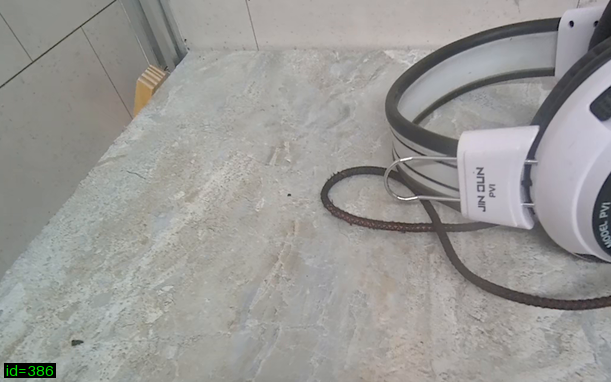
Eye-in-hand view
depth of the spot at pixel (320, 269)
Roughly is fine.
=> 0.22 metres
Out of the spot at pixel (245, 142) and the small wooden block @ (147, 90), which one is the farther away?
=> the small wooden block @ (147, 90)
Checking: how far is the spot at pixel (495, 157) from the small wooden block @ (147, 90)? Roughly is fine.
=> 0.33 metres
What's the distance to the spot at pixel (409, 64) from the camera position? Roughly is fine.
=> 0.36 metres
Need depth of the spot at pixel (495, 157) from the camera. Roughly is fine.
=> 0.17 metres
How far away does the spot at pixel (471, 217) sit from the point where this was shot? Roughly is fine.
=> 0.19 metres
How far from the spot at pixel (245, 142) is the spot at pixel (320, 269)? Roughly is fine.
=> 0.13 metres
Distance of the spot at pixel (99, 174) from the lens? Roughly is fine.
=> 0.32 metres
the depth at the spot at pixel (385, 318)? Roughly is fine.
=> 0.19 metres
